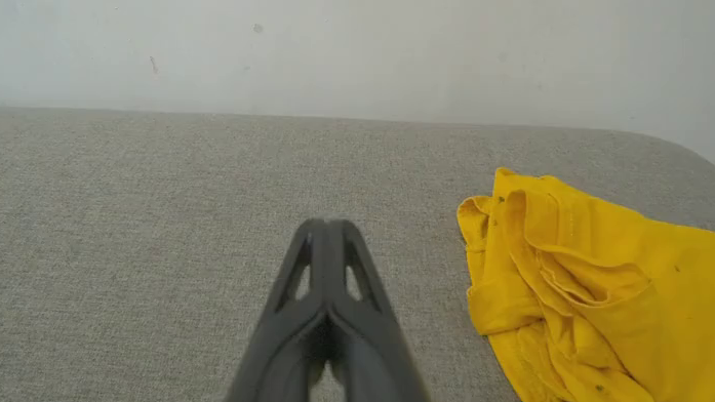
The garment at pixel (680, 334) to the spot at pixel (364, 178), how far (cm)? Somewhere around 21 cm.
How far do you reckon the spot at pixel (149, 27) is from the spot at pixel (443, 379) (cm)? Estimated: 49 cm.
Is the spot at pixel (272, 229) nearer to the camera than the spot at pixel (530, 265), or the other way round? The spot at pixel (530, 265) is nearer the lens.
